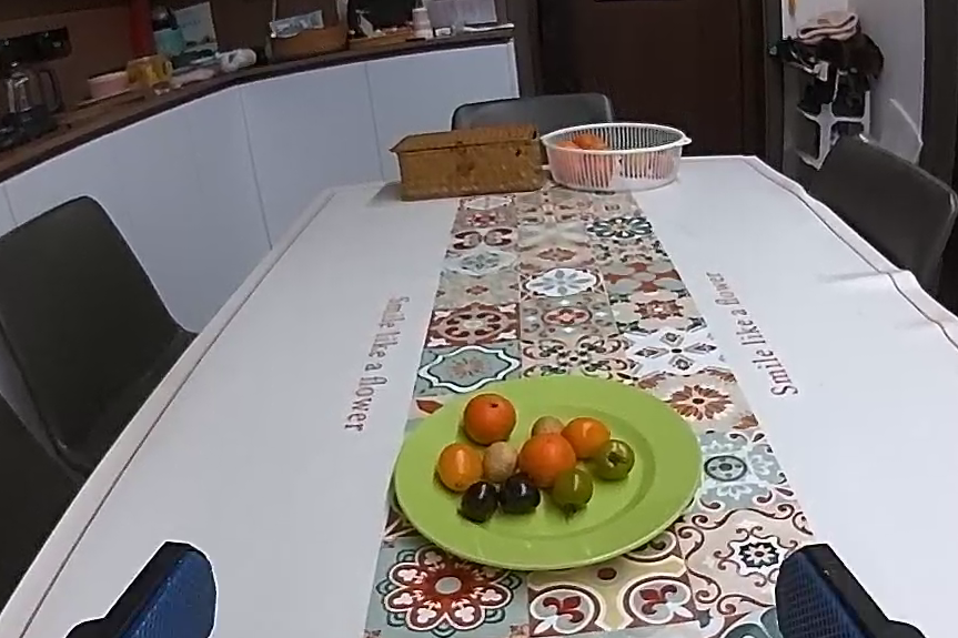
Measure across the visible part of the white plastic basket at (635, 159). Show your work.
True span ~ 22.8 cm
Edges: (547, 157), (678, 157)
Apparent span = 678 - 547 = 131 px
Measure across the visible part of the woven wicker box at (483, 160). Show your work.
True span ~ 24.6 cm
Edges: (400, 167), (539, 156)
Apparent span = sqrt((539 - 400)**2 + (167 - 156)**2) = 139 px
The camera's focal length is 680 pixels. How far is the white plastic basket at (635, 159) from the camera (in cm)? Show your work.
Distance = focal length * true span / apparent span = 680 * 22.8 / 131 = 118.4 cm
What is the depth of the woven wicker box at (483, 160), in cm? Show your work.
Distance = focal length * true span / apparent span = 680 * 24.6 / 139 = 120.3 cm
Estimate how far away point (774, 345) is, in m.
0.626
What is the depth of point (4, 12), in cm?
130.3
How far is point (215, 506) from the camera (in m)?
0.498
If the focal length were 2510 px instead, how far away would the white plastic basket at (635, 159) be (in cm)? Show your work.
Distance = focal length * true span / apparent span = 2510 * 22.8 / 131 = 436.9 cm
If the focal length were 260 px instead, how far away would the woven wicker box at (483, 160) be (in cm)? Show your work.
Distance = focal length * true span / apparent span = 260 * 24.6 / 139 = 46.0 cm
